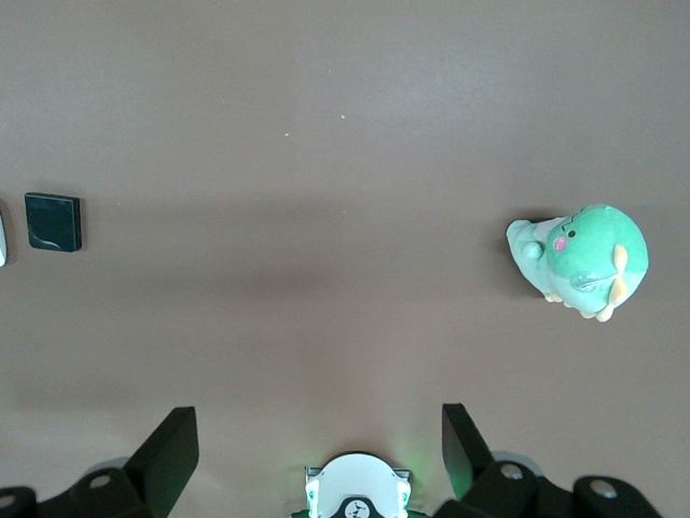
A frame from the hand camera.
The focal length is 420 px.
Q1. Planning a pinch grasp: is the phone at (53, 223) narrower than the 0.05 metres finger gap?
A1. Nope

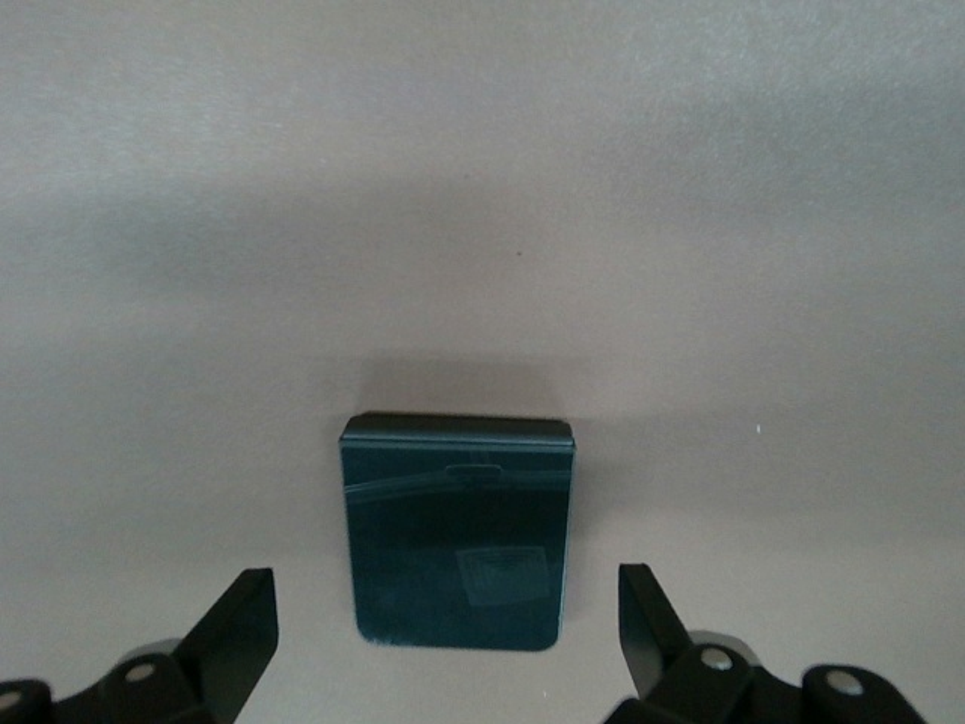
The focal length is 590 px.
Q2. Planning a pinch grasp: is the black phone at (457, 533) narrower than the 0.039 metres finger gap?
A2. Nope

